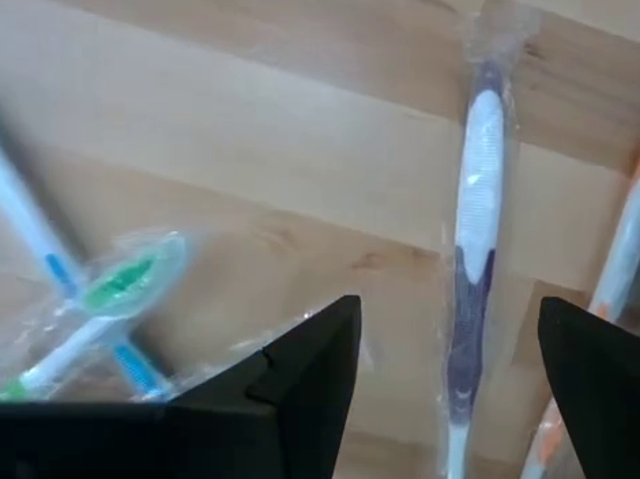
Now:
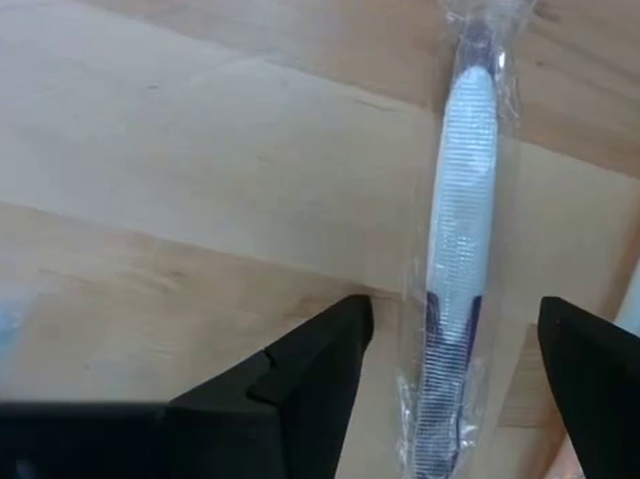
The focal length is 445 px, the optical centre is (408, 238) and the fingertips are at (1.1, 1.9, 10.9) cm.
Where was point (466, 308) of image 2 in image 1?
[484, 260]
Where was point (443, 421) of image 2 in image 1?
[468, 343]
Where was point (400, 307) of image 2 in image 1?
[436, 262]
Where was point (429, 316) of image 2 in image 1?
[457, 269]
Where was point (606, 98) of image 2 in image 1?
[584, 110]
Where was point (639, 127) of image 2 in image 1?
[610, 131]
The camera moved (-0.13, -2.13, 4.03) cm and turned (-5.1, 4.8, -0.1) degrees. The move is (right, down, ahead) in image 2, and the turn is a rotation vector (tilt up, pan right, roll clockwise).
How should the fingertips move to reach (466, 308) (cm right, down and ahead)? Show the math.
Match in image 1: (484, 260)
Lens distortion: small
Without the rotation = (484, 260) rotated by (5.1, -4.8, 0.1) degrees = (446, 220)
Parallax in y = 220 - 308 = -88 px
Pixels from centre = 220 - 238 = -18 px
Depth = (focal length * move down - pixels from centre * move ahead) / parallax = (445 * (-2.13) - (-18) * 4.03) / (-88) = (-947.85 - (-72.54)) / (-88) = -875.31 / (-88) = 9.9 cm
Right of the camera = (x - centre x) * depth / focal length = (466 - 408) * 9.9 / 445 = 1.3 cm
Down from the camera = (y - centre y) * depth / focal length = (308 - 238) * 9.9 / 445 = 1.6 cm
Offset = (right, down, depth) - fingertips = (1.3, 1.6, 9.9) - (1.1, 1.9, 10.9) = (0.2, -0.3, -1.0) cm
Is that point where the fingertips would close? yes
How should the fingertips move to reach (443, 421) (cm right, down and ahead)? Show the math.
Match in image 1: (468, 343)
Lens distortion: small
Without the rotation = (468, 343) rotated by (5.1, -4.8, 0.1) degrees = (430, 301)
Parallax in y = 301 - 421 = -120 px
Pixels from centre = 301 - 238 = 63 px
Depth = (focal length * move down - pixels from centre * move ahead) / parallax = (445 * (-2.13) - 63 * 4.03) / (-120) = (-947.85 - 253.89) / (-120) = -1201.74 / (-120) = 10.0 cm
Right of the camera = (x - centre x) * depth / focal length = (443 - 408) * 10.0 / 445 = 0.8 cm
Down from the camera = (y - centre y) * depth / focal length = (421 - 238) * 10.0 / 445 = 4.1 cm
Offset = (right, down, depth) - fingertips = (0.8, 4.1, 10.0) - (1.1, 1.9, 10.9) = (-0.3, 2.2, -0.9) cm
Is that point where the fingertips would close? no
